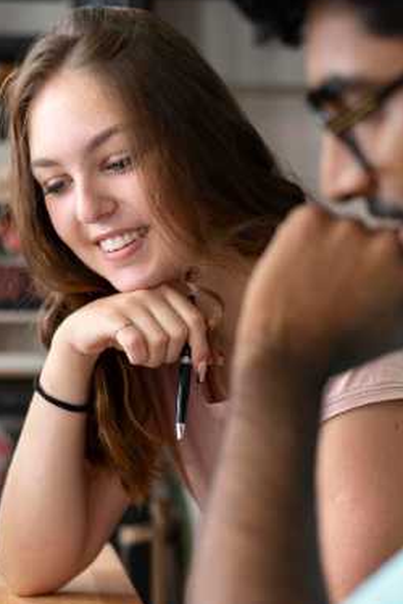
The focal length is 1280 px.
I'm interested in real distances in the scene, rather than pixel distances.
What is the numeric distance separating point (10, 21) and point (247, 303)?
169 inches

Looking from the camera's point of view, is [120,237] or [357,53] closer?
[357,53]

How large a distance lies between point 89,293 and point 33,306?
2352 millimetres

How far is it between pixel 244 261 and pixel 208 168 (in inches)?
5.1

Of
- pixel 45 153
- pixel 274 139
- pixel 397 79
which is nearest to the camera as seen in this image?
pixel 397 79

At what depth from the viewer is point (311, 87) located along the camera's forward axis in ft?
2.82

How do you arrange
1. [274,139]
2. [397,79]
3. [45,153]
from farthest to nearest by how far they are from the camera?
1. [274,139]
2. [45,153]
3. [397,79]

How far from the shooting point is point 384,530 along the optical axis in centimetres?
120

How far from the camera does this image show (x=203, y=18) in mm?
4567

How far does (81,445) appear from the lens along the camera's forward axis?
5.35 feet

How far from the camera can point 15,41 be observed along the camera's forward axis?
397cm

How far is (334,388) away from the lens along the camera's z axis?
4.25ft

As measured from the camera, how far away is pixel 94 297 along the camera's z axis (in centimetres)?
185

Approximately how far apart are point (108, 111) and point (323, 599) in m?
1.01

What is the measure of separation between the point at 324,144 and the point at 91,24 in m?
0.92

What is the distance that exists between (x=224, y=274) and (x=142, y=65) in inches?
11.5

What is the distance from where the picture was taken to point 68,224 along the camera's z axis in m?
1.72

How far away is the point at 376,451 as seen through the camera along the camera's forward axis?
4.10 ft

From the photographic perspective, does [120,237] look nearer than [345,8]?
No

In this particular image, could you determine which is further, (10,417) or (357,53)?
(10,417)

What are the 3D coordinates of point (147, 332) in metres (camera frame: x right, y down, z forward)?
(-0.06, 0.04, 1.53)

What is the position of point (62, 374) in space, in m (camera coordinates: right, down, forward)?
(-0.18, 0.09, 1.61)

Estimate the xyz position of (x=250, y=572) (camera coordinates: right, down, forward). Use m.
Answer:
(0.03, 0.16, 0.74)
